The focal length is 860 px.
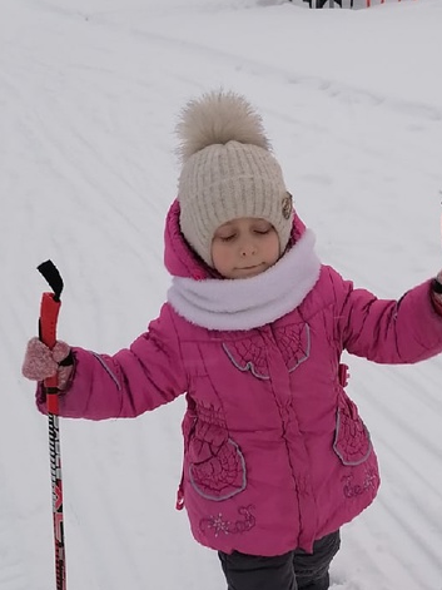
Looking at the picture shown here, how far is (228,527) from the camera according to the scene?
7.01 feet

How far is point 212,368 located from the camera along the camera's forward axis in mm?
2153

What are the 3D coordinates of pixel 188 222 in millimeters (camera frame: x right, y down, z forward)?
(-76, -171, 2143)

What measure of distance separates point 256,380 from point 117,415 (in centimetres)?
37

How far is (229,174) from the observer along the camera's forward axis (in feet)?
6.83

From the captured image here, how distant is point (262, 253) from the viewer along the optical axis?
2118 millimetres

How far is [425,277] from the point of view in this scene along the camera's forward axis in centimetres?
511

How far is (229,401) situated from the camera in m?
2.15

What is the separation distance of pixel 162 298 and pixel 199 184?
3227 mm

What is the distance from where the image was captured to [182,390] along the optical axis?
2249 millimetres

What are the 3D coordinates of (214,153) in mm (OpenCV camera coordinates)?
(-11, -330, 2126)

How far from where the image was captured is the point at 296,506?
2144mm

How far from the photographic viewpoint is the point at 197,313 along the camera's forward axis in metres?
2.13

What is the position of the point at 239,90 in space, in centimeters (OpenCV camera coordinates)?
(24, -228, 1026)

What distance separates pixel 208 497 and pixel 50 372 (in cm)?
50
